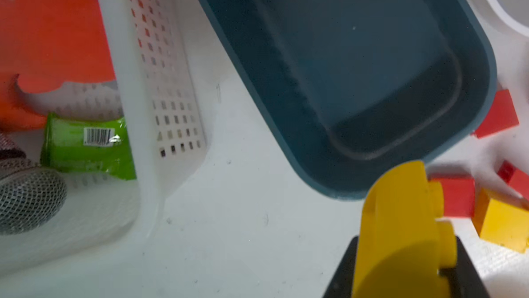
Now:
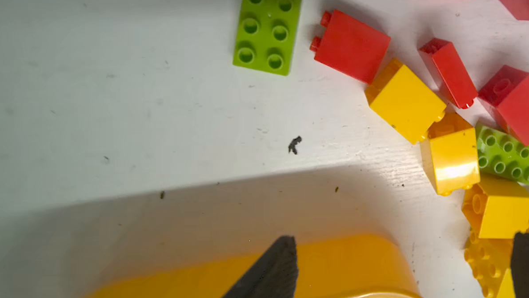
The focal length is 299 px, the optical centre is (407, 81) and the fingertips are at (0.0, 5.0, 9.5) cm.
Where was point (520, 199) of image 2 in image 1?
out of view
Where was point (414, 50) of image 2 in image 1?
[494, 175]
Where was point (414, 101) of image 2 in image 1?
[509, 221]
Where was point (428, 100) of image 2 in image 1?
[519, 216]
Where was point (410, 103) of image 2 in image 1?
[507, 223]
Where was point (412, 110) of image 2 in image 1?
[510, 228]
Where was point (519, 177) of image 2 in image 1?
out of view
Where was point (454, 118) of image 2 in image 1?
out of view
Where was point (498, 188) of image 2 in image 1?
out of view
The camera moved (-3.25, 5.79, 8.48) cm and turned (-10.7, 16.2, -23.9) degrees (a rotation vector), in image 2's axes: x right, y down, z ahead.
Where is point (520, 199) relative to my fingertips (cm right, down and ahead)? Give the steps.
Same point in image 1: out of view, so can't triangulate
Depth ≈ 21.7 cm
Right of the camera ≈ 8.2 cm
Down from the camera ≈ 8.0 cm
Offset = (right, down, depth) - fingertips = (8.2, 8.0, 21.7) - (0.0, 5.0, 9.5) = (8.2, 3.0, 12.2) cm
Between the fingers? no
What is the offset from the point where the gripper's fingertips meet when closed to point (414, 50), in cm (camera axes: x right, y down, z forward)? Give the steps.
Same point in image 1: (494, 175)
Lens distortion: small, but non-square pixels can throw off triangulation
Depth ≈ 21.0 cm
Right of the camera ≈ 0.5 cm
Down from the camera ≈ -2.0 cm
Offset = (right, down, depth) - fingertips = (0.5, -2.0, 21.0) - (0.0, 5.0, 9.5) = (0.5, -7.0, 11.5) cm
Between the fingers? no
